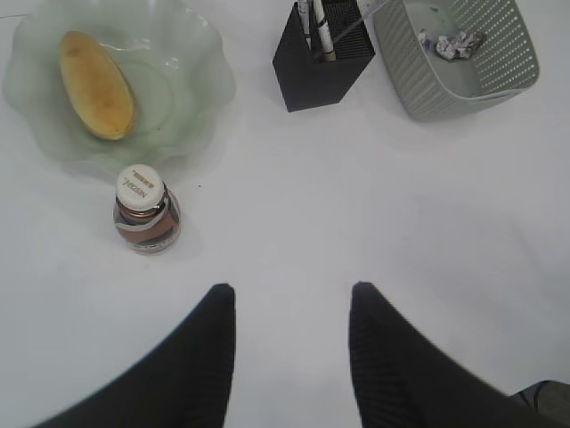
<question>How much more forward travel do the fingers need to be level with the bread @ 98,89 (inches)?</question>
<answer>13.0</answer>
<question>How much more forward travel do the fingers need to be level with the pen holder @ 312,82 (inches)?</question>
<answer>15.4</answer>
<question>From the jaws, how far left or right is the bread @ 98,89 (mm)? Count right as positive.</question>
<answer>-184</answer>
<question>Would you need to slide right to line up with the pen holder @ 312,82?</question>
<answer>Yes.</answer>
